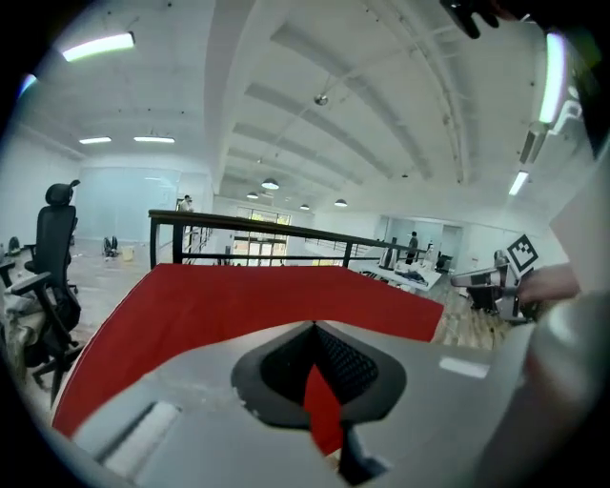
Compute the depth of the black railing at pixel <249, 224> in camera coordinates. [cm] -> It's about 84.7 centimetres away.
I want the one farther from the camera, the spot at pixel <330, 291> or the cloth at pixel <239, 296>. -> The spot at pixel <330, 291> is the more distant one.
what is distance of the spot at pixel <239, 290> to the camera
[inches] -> It's about 19.8 inches away.
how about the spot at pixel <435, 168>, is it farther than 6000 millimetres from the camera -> no
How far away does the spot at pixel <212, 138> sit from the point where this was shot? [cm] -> 160.3 centimetres, roughly.
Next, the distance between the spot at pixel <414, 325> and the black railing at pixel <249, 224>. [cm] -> I'd say 96.4 centimetres.
